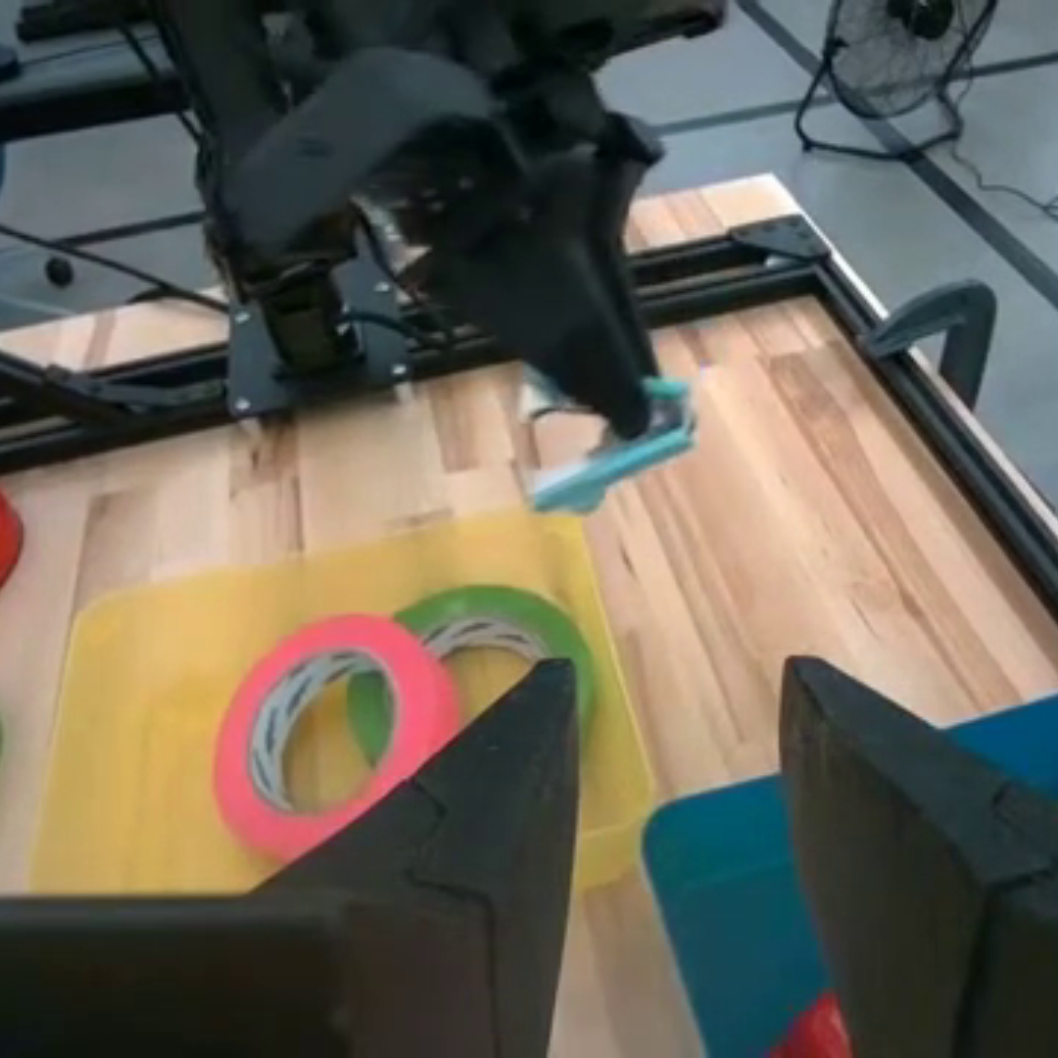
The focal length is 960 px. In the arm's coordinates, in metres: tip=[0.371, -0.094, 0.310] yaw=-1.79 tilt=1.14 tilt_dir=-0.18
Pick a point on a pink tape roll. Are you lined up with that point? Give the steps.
Pink tape roll: pixel (348, 645)
Spot straight below the gripper: below the image
Offset right in the image ~ -0.152 m
Offset up in the image ~ 0.220 m
Image right, in the arm's axes = (cos(yaw), sin(yaw)) = (cos(-1.79), sin(-1.79)) = (-0.217, -0.976)
Image up, in the arm's axes = (-sin(yaw), cos(yaw)) = (0.976, -0.217)
Move = offset right * image right + offset up * image up = -0.152 * (-0.217, -0.976) + 0.220 * (0.976, -0.217) = (0.248, 0.101) m
Target = tip + move = (0.371, -0.094) + (0.248, 0.101) = (0.619, 0.007) m
Length of the move = sqrt(0.248**2 + 0.101**2) = 0.268 m
Lined up (within 0.02 m)? 0.268 >= 0.02, so no
